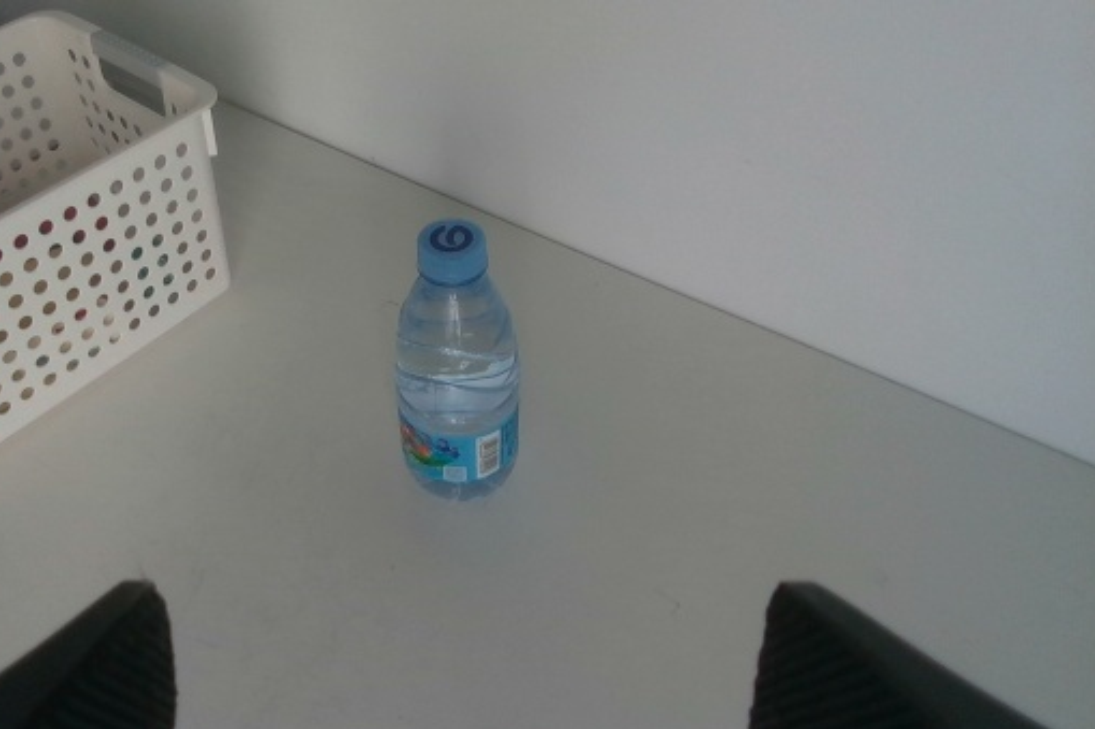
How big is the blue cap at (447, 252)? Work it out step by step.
Actual span ≈ 3.1 cm
Endpoints: (418, 252), (487, 252)
Span in the image = 487 - 418 = 69 px
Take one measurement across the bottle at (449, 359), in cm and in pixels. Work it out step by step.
Actual span ≈ 6.0 cm
Endpoints: (396, 359), (517, 359)
Span in the image = 517 - 396 = 121 px
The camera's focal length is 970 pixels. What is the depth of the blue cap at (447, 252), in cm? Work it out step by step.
Depth = focal length * actual span / span in the image = 970 * 3.1 / 69 = 43.6 cm
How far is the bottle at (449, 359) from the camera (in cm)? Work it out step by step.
Depth = focal length * actual span / span in the image = 970 * 6.0 / 121 = 48.1 cm
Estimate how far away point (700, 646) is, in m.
0.481
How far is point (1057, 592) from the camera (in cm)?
48.7
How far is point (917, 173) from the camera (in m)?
0.498
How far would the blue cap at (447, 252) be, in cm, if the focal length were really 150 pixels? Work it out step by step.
Depth = focal length * actual span / span in the image = 150 * 3.1 / 69 = 6.7 cm
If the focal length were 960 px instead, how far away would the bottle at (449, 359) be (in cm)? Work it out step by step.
Depth = focal length * actual span / span in the image = 960 * 6.0 / 121 = 47.6 cm
